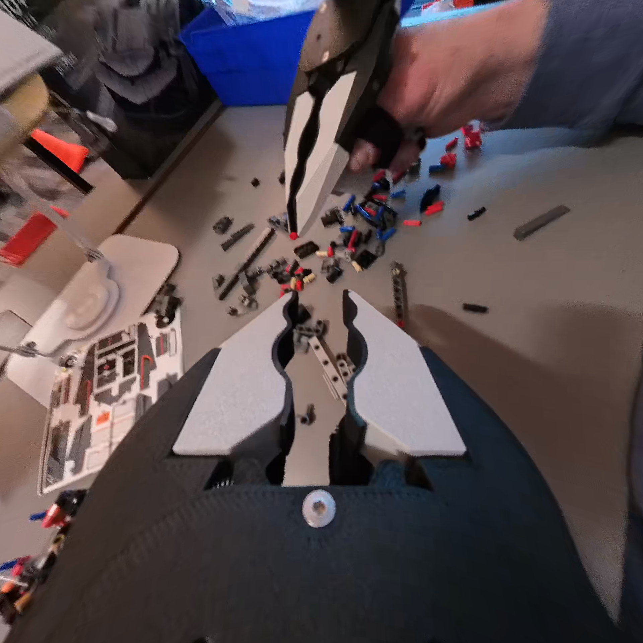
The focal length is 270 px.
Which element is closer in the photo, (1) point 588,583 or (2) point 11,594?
(1) point 588,583

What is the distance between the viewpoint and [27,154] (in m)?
3.084

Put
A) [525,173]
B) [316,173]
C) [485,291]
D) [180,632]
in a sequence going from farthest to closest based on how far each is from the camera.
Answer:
[525,173], [485,291], [316,173], [180,632]

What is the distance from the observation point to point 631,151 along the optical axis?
0.772 ft

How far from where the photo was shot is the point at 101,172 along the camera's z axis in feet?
7.780

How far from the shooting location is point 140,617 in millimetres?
38

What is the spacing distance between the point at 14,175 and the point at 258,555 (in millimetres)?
381

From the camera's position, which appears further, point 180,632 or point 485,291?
point 485,291

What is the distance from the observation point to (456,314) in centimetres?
21.7

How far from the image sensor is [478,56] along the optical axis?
0.180m

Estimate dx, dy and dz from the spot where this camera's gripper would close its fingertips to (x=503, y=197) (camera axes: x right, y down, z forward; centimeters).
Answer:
(16.9, -10.1, 10.0)

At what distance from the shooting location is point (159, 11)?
40.4 cm

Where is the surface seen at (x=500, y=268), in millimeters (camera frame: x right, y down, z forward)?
(148, -44, 223)

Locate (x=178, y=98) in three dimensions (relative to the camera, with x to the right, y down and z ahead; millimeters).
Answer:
(-244, -381, 461)

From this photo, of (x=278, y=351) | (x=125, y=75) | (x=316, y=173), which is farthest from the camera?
(x=125, y=75)

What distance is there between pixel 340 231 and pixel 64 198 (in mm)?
3207

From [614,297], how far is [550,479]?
0.443 feet

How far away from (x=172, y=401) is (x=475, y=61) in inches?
10.50

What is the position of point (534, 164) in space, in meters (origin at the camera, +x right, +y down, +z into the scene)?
(0.203, -0.149, 0.257)

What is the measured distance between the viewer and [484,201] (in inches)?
10.06

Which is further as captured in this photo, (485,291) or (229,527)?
(485,291)

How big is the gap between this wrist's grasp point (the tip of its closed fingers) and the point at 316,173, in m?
0.088

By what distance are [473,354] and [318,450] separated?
136 mm

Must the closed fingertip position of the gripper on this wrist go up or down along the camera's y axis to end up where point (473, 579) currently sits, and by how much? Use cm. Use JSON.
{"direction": "down", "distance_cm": 5.5}

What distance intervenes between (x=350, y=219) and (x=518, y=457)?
0.892 feet

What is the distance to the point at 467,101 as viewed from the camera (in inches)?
7.95

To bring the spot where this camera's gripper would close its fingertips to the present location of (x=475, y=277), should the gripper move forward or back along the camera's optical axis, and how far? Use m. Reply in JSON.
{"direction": "forward", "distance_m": 0.074}
